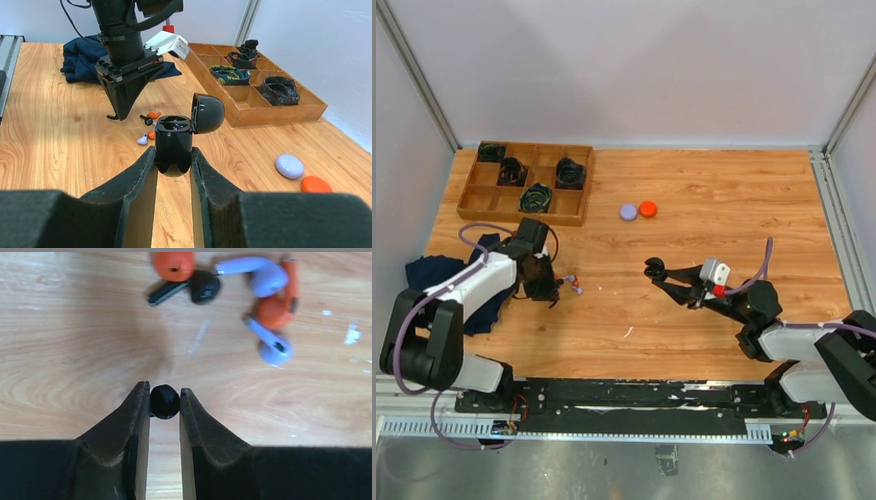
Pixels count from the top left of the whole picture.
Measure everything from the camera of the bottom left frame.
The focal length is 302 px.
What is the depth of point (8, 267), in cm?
11.7
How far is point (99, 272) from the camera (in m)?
0.125
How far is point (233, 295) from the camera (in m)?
0.144
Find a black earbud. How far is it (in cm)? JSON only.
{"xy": [164, 401], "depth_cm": 14.2}
